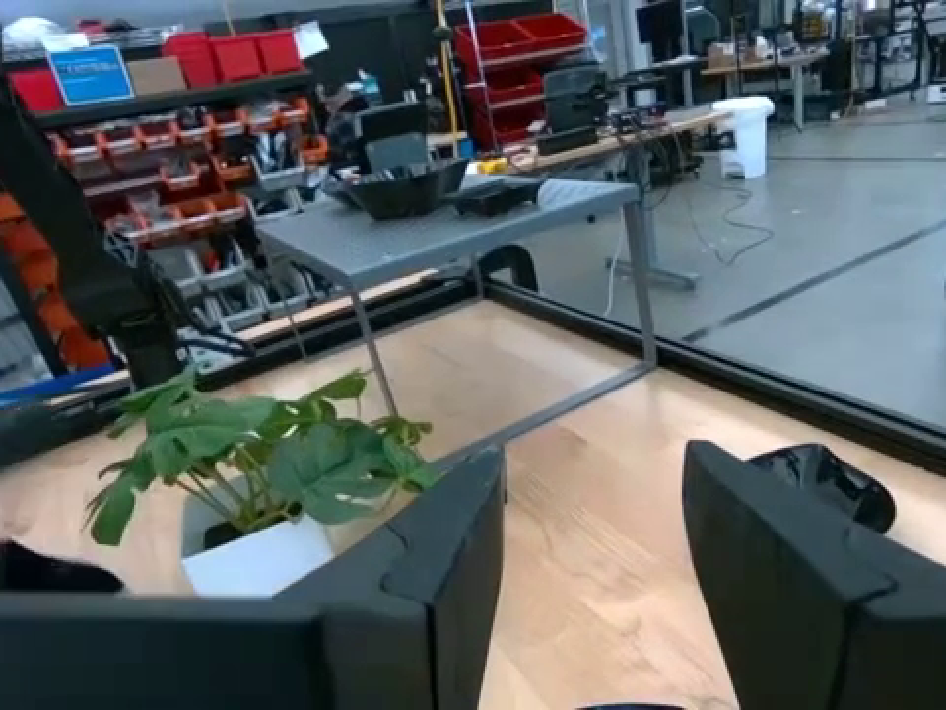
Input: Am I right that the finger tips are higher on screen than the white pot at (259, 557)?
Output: Yes.
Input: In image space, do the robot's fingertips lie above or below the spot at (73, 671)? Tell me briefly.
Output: In the photo, the robot's fingertips are above the spot at (73, 671).
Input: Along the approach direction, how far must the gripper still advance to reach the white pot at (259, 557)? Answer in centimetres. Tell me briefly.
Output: 17.2 centimeters from the fingertips.
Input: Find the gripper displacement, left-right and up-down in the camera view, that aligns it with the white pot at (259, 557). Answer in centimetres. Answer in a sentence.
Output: It needs 14.8 centimeters left and 15.4 centimeters down.
